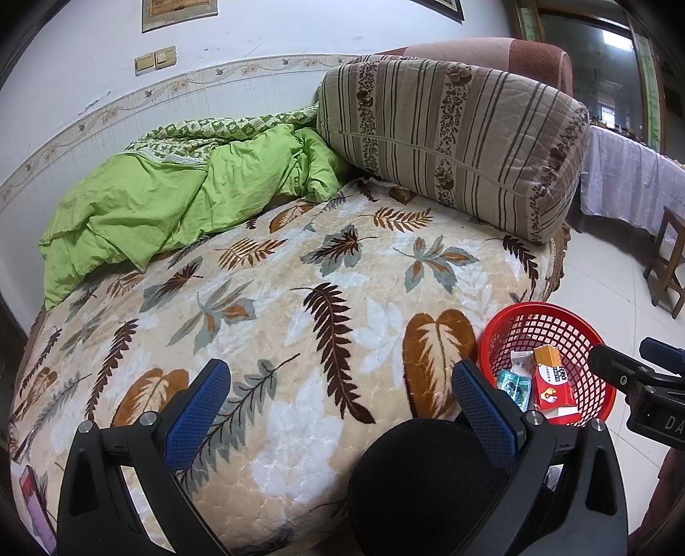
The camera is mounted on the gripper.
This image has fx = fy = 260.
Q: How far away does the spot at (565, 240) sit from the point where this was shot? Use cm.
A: 50 cm from the camera.
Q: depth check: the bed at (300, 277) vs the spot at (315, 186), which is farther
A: The spot at (315, 186) is farther.
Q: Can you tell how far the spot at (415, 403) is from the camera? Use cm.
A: I'd estimate 25 cm.
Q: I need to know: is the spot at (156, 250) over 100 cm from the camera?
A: nope
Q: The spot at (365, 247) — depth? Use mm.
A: Roughly 491 mm from the viewpoint.
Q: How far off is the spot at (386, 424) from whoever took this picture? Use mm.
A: Looks like 234 mm.
